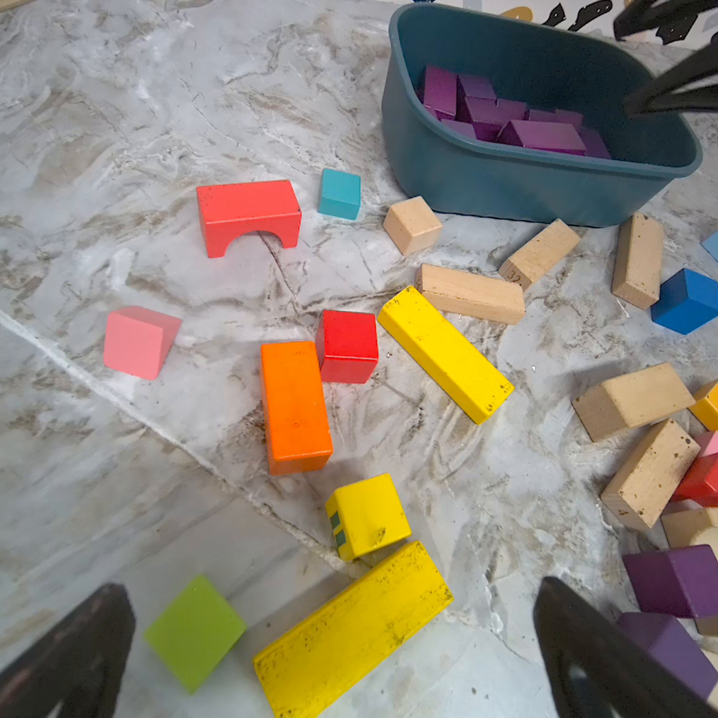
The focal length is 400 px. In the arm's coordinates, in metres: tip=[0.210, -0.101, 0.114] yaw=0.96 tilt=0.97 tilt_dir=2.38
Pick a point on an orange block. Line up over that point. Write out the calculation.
Orange block: at (295, 407)
Where the gripper would land: (287, 597)
Gap right in the picture ≈ -0.003 m
Gap up in the picture ≈ 0.075 m
Picture right, in the arm's axes = (cos(yaw), sin(yaw)) = (cos(0.96), sin(0.96)) = (0.574, 0.819)
Picture up, in the arm's axes = (-sin(yaw), cos(yaw)) = (-0.819, 0.574)
Move = gap right * picture right + gap up * picture up = -0.003 * (0.574, 0.819) + 0.075 * (-0.819, 0.574) = (-0.063, 0.041) m
Target = tip + move = (0.210, -0.101) + (-0.063, 0.041) = (0.147, -0.060) m
Distance to move = sqrt((-0.063)^2 + 0.041^2) = 0.075 m
Lined up before the move (within 0.02 m)? 0.075 >= 0.02, so no
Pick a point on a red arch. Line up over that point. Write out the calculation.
Red arch: at (247, 215)
Where the gripper would land: (287, 597)
Gap right in the picture ≈ -0.036 m
Gap up in the picture ≈ 0.182 m
Picture right, in the arm's axes = (cos(yaw), sin(yaw)) = (cos(0.96), sin(0.96)) = (0.574, 0.819)
Picture up, in the arm's axes = (-sin(yaw), cos(yaw)) = (-0.819, 0.574)
Move = gap right * picture right + gap up * picture up = -0.036 * (0.574, 0.819) + 0.182 * (-0.819, 0.574) = (-0.170, 0.075) m
Target = tip + move = (0.210, -0.101) + (-0.170, 0.075) = (0.040, -0.026) m
Distance to move = sqrt((-0.170)^2 + 0.075^2) = 0.186 m
Lined up before the move (within 0.02 m)? 0.186 >= 0.02, so no
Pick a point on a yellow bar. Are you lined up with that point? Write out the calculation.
Yellow bar: at (444, 353)
Where the gripper would land: (287, 597)
Gap right in the picture ≈ 0.085 m
Gap up in the picture ≈ 0.119 m
Picture right, in the arm's axes = (cos(yaw), sin(yaw)) = (cos(0.96), sin(0.96)) = (0.574, 0.819)
Picture up, in the arm's axes = (-sin(yaw), cos(yaw)) = (-0.819, 0.574)
Move = gap right * picture right + gap up * picture up = 0.085 * (0.574, 0.819) + 0.119 * (-0.819, 0.574) = (-0.049, 0.138) m
Target = tip + move = (0.210, -0.101) + (-0.049, 0.138) = (0.161, 0.037) m
Distance to move = sqrt((-0.049)^2 + 0.138^2) = 0.146 m
Lined up (within 0.02 m)? 0.146 >= 0.02, so no
